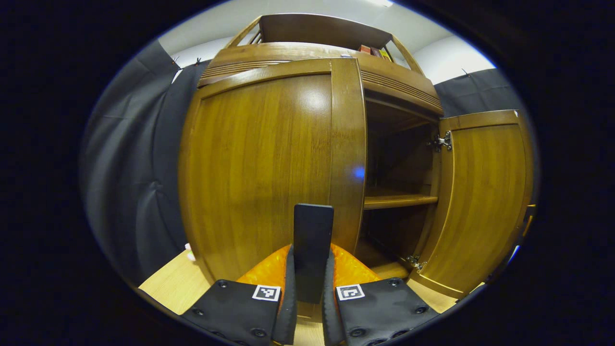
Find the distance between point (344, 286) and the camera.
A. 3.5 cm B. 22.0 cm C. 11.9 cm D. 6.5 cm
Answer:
D
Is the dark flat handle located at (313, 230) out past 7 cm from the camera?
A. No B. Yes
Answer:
B
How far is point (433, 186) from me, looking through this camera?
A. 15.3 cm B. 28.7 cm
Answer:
B
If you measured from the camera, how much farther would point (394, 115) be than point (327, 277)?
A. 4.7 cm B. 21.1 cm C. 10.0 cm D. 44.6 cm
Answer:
B
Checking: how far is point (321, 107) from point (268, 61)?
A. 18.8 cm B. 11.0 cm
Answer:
A
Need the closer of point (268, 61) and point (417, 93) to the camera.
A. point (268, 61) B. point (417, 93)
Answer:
A
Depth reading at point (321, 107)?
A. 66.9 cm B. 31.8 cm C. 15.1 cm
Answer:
C
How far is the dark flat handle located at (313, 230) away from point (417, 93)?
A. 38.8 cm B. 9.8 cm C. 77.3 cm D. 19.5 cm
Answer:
A
